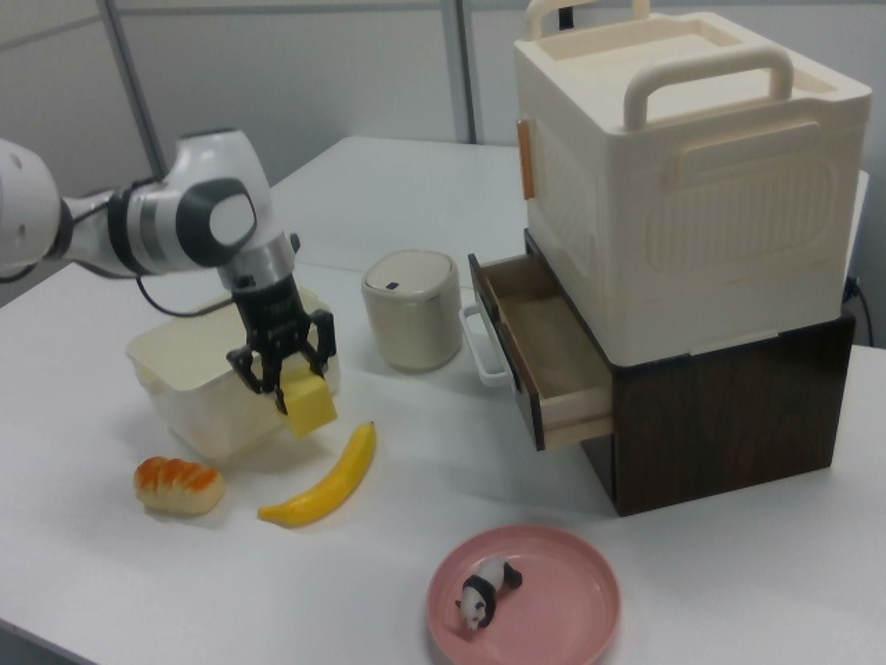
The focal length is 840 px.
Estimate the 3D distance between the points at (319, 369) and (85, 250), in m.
0.323
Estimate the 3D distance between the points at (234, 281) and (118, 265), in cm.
12.8
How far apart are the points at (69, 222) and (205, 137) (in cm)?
16.3
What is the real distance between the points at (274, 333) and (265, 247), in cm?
11.9
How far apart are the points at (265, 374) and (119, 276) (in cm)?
21.6
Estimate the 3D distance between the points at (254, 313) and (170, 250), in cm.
15.9
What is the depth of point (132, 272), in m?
0.897
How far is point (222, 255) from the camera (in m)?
0.872
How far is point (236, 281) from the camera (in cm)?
96.0
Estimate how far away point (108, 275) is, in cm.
91.2
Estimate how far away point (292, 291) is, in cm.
99.8
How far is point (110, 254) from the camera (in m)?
0.877
